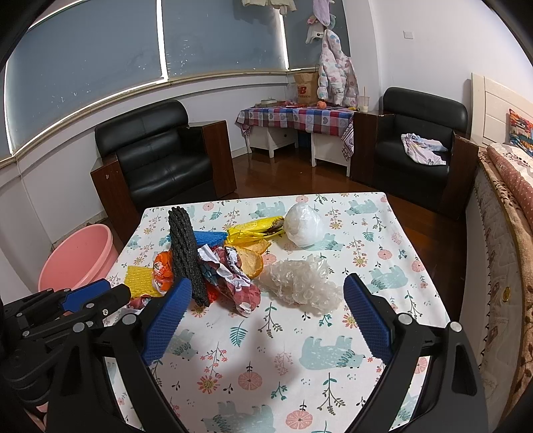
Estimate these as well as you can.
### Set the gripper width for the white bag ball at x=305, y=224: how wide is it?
2 inches

